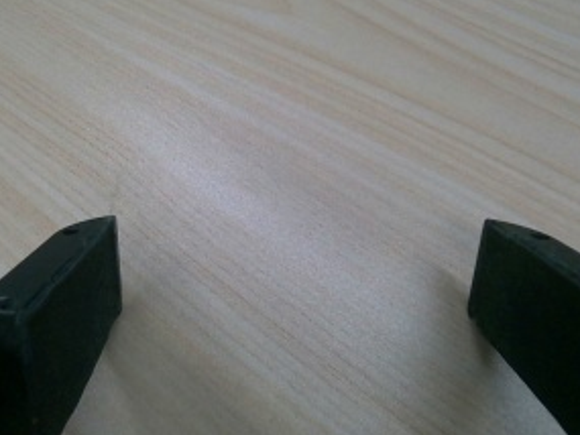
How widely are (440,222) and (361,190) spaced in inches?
0.85

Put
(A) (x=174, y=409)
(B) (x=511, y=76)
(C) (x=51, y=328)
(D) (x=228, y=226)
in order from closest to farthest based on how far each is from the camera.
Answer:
(C) (x=51, y=328), (A) (x=174, y=409), (D) (x=228, y=226), (B) (x=511, y=76)

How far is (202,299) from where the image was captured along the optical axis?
0.102 metres

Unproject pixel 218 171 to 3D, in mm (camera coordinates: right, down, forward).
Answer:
(-19, -12, 119)

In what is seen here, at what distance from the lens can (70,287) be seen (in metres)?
0.066

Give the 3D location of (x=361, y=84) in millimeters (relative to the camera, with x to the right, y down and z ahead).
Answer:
(21, -41, 137)

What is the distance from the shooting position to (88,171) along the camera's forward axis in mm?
115

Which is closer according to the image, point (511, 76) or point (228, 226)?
point (228, 226)

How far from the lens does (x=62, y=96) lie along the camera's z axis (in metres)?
0.127

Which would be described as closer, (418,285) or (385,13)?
(418,285)

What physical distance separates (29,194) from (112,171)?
0.074 ft

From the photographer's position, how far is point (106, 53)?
136 millimetres

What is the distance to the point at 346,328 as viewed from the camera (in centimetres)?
10.2

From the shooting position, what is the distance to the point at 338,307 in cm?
10.4

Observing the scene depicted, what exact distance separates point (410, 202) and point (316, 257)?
0.030m

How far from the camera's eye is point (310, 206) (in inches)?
4.57

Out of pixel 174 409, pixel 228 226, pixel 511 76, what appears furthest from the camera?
pixel 511 76

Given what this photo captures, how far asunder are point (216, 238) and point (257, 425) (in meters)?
0.043

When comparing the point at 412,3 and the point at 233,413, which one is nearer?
the point at 233,413

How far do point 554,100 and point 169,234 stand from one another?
120 millimetres

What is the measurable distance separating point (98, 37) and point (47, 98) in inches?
1.12

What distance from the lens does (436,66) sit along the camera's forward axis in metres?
0.142

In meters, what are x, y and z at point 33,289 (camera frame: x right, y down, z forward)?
(-0.036, 0.010, 0.059)
